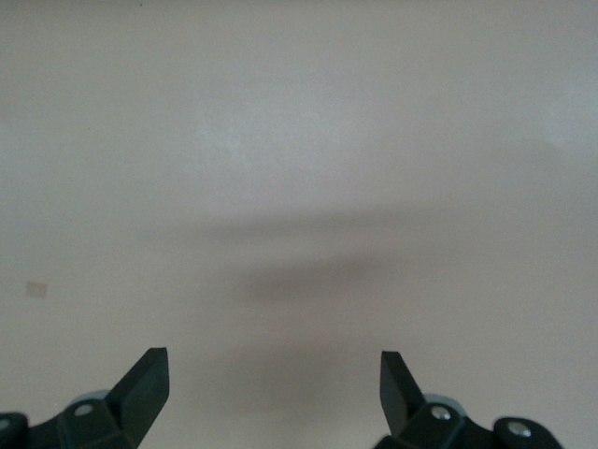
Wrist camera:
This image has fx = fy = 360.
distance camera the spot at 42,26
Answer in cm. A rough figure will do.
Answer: Approximately 50cm
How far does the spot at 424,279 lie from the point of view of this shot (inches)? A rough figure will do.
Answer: Approximately 23in
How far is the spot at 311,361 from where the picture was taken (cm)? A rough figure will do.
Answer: Approximately 59cm
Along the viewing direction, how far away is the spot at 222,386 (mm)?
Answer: Approximately 592mm
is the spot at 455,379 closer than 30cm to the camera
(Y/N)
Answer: N
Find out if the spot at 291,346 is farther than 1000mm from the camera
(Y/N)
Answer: N
